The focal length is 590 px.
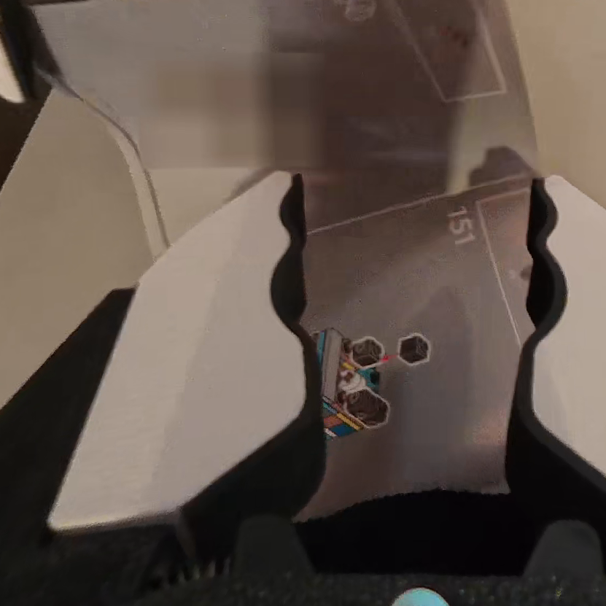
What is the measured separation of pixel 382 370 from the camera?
192mm

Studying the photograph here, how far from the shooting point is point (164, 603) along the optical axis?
2.31 inches

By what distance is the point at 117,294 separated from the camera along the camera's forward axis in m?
0.099

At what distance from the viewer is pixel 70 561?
0.221ft
